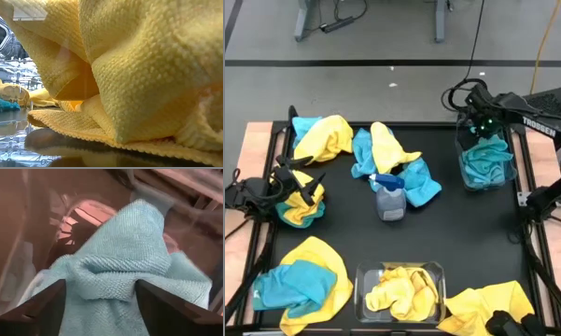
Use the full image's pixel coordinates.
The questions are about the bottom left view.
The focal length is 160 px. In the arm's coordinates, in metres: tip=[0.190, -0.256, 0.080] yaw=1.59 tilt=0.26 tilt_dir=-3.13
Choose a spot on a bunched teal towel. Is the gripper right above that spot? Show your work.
Bunched teal towel: pixel (121, 262)
Where the gripper would land: (103, 285)
Offset right in the image ≈ 0.011 m
Offset up in the image ≈ 0.017 m
Image right, in the arm's axes = (cos(yaw), sin(yaw)) = (cos(1.59), sin(1.59)) = (-0.019, 1.000)
Image up, in the arm's axes = (-sin(yaw), cos(yaw)) = (-1.000, -0.019)
Move = offset right × image right + offset up × image up = 0.011 × (-0.019, 1.000) + 0.017 × (-1.000, -0.019) = (-0.017, 0.011) m
Goal = tip + move = (0.190, -0.256) + (-0.017, 0.011) = (0.173, -0.245) m
Distance to move = √((-0.017)² + 0.011²) = 0.02025 m
Lined up (within 0.02 m)? 0.02025 ≥ 0.02, so no
